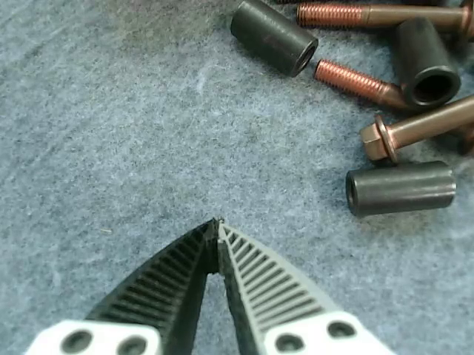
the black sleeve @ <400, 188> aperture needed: 1.7 centimetres
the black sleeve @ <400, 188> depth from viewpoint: 11.9 centimetres
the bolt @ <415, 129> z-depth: 12.2 centimetres
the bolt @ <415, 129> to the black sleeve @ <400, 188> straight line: 2.3 centimetres
